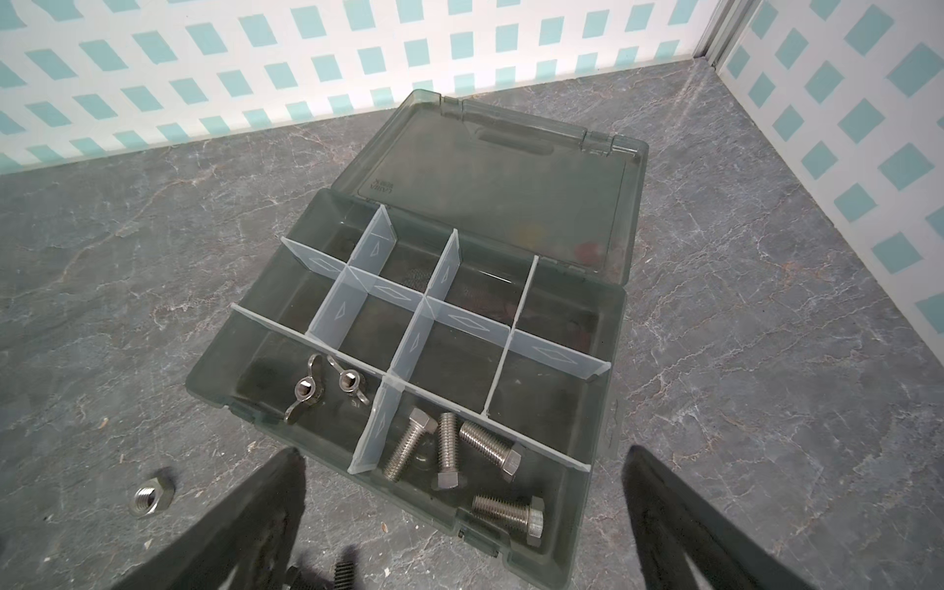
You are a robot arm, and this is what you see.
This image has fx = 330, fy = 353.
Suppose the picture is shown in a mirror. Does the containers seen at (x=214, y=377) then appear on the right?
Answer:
yes
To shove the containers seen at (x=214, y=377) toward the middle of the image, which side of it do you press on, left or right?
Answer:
left
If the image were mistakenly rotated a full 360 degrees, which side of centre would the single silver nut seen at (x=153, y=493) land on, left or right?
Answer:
left
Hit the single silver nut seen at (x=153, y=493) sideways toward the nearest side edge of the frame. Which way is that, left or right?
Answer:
left
